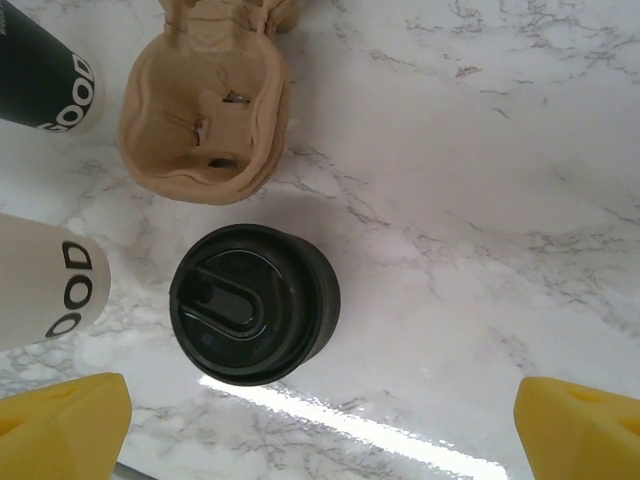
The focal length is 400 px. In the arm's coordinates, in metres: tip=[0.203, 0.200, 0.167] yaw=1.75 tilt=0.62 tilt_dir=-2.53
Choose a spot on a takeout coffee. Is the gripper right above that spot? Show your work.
Takeout coffee: pixel (40, 75)
Going straight down, the gripper lands at: (394, 332)
Error right in the picture ~ -0.225 m
Error up in the picture ~ 0.167 m
Picture right, in the arm's axes = (cos(yaw), sin(yaw)) = (cos(1.75), sin(1.75)) = (-0.178, 0.984)
Picture up, in the arm's axes = (-sin(yaw), cos(yaw)) = (-0.984, -0.178)
Move = error right * picture right + error up * picture up = -0.225 * (-0.178, 0.984) + 0.167 * (-0.984, -0.178) = (-0.124, -0.251) m
Goal = tip + move = (0.203, 0.200) + (-0.124, -0.251) = (0.079, -0.051) m
Distance to move = sqrt((-0.124)**2 + (-0.251)**2) = 0.280 m
Lined up (within 0.02 m)? 0.280 >= 0.02, so no
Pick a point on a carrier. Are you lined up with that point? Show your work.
Carrier: pixel (206, 100)
Going straight down, the gripper lands at: (394, 332)
Error right in the picture ~ -0.124 m
Error up in the picture ~ 0.157 m
Picture right, in the arm's axes = (cos(yaw), sin(yaw)) = (cos(1.75), sin(1.75)) = (-0.178, 0.984)
Picture up, in the arm's axes = (-sin(yaw), cos(yaw)) = (-0.984, -0.178)
Move = error right * picture right + error up * picture up = -0.124 * (-0.178, 0.984) + 0.157 * (-0.984, -0.178) = (-0.132, -0.150) m
Goal = tip + move = (0.203, 0.200) + (-0.132, -0.150) = (0.071, 0.050) m
Distance to move = sqrt((-0.132)**2 + (-0.150)**2) = 0.200 m
Lined up (within 0.02 m)? 0.200 >= 0.02, so no
